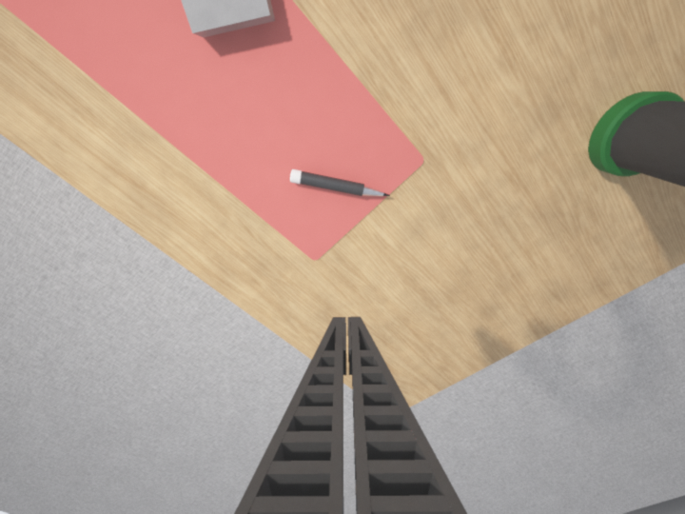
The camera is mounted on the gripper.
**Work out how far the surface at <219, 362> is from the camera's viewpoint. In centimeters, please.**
176.4

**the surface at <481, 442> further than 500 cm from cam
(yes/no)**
No

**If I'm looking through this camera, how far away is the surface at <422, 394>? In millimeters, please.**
580

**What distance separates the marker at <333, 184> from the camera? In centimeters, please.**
35.9

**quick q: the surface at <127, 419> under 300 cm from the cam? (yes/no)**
Yes

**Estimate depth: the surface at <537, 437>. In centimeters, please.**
217.0

